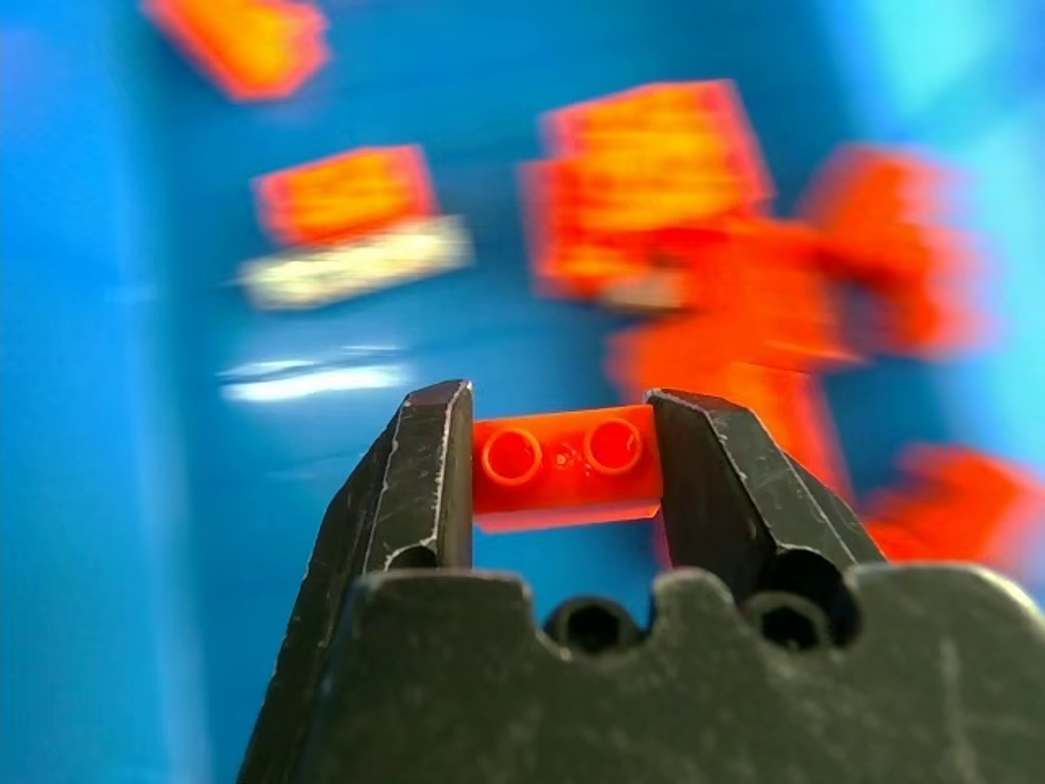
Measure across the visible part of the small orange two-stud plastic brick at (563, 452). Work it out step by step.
Actual span ≈ 1.9 cm
Edge pixels: (560, 413), (570, 525)
Span in the image = √((570 - 560)² + (525 - 413)²) = 112 px
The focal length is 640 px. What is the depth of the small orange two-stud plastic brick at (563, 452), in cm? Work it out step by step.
Distance from the camera = focal length · actual span / span in the image = 640 · 1.9 / 112 = 10.9 cm
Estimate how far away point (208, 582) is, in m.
0.150
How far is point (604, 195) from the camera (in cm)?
14.4
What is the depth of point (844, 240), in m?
0.155
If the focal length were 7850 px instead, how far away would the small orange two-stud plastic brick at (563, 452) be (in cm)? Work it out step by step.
Distance from the camera = focal length · actual span / span in the image = 7850 · 1.9 / 112 = 133.2 cm
